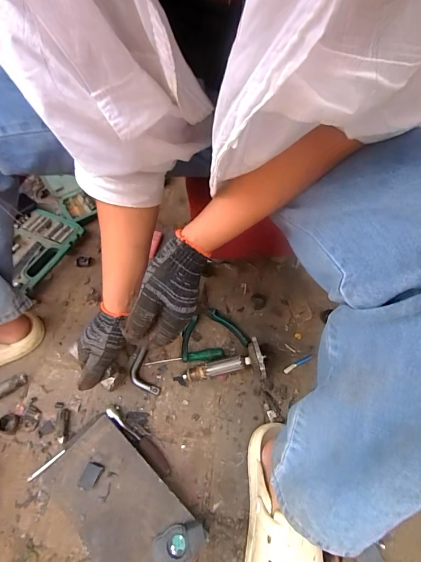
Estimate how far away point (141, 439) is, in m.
0.511
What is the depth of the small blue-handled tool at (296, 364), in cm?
60.1
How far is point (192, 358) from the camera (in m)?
0.587
